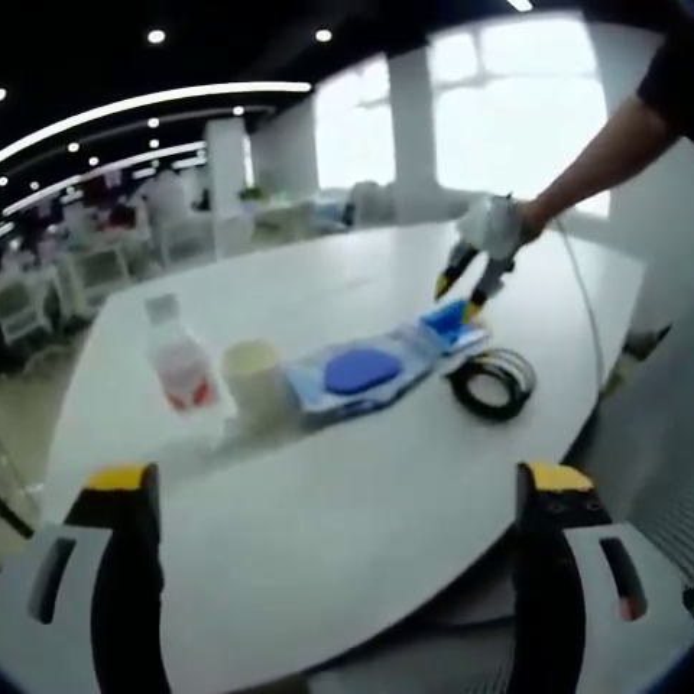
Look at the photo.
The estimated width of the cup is 61mm.
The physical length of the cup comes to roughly 105mm.
